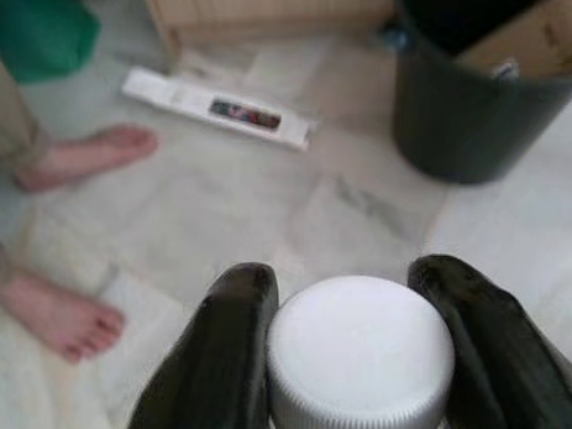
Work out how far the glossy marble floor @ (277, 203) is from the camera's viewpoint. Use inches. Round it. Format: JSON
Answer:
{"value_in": 33}
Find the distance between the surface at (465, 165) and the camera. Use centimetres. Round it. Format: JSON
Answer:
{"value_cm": 79}
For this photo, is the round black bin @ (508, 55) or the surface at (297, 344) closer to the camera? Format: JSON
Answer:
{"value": "surface at (297, 344)"}
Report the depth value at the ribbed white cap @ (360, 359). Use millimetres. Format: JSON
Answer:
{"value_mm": 73}
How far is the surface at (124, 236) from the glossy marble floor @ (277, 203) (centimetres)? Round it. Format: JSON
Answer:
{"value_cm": 26}
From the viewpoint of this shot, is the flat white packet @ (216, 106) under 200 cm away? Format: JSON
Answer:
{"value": true}
